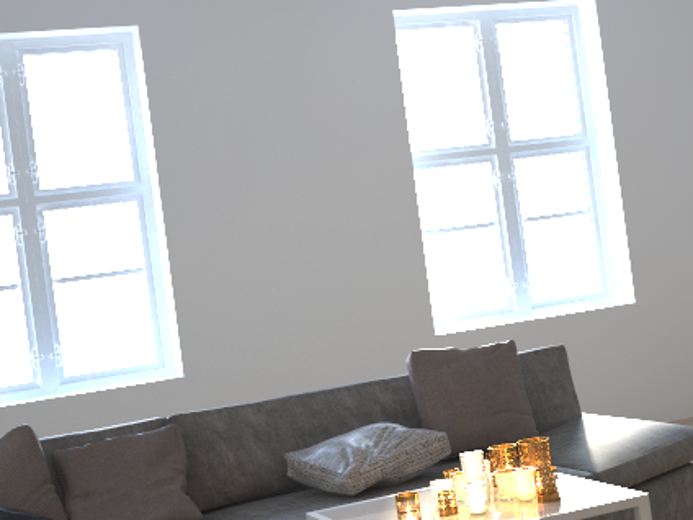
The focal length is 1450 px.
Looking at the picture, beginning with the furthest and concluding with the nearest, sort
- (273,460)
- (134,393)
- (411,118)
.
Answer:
1. (411,118)
2. (134,393)
3. (273,460)

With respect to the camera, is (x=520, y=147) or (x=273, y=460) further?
(x=520, y=147)

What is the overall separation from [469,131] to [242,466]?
353 centimetres

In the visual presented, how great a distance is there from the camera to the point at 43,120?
7274mm

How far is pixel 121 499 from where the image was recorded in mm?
4596

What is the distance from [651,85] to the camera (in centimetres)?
802

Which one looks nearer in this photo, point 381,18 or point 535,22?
point 381,18

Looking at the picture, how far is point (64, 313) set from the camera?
7.28 metres

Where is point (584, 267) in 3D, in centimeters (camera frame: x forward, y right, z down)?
(813, 134, 4)

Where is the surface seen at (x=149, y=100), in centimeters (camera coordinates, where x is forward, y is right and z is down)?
(717, -94, -77)

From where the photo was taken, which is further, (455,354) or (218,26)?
(218,26)

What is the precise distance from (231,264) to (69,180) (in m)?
0.88

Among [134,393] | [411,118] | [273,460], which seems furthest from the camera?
[411,118]

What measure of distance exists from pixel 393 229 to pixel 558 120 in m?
1.28

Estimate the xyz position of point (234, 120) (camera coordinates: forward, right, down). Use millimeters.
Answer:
(7295, -547, -694)

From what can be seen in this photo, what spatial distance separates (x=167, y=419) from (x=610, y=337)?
12.0 feet

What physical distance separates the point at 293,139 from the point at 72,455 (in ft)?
9.87

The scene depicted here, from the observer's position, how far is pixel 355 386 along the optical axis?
509 centimetres

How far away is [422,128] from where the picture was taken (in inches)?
310

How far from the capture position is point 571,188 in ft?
26.7

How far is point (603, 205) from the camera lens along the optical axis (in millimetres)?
8131

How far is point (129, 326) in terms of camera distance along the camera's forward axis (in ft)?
24.2

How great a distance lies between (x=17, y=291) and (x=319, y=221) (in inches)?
58.2
